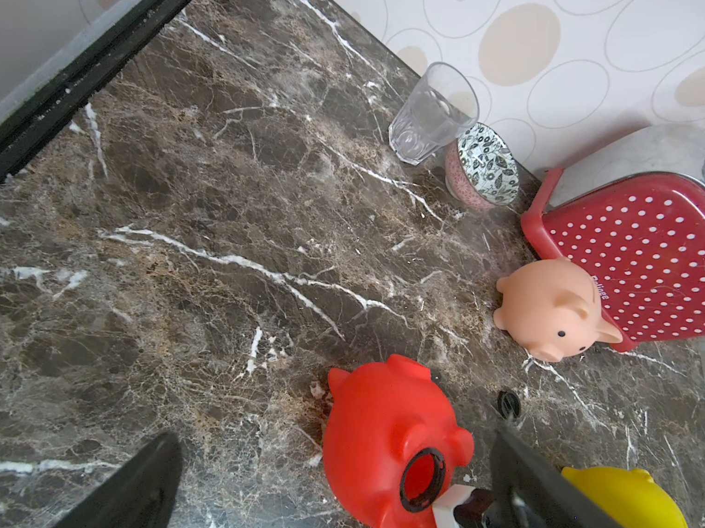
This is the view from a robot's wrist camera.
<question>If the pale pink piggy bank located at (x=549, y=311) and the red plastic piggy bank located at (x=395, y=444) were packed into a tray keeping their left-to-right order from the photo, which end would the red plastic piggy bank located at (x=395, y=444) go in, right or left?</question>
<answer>Left</answer>
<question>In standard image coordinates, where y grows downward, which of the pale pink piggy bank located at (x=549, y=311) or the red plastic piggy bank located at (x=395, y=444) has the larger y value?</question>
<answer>The red plastic piggy bank</answer>
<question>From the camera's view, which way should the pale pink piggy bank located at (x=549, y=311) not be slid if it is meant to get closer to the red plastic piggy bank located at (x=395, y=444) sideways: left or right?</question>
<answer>Right</answer>
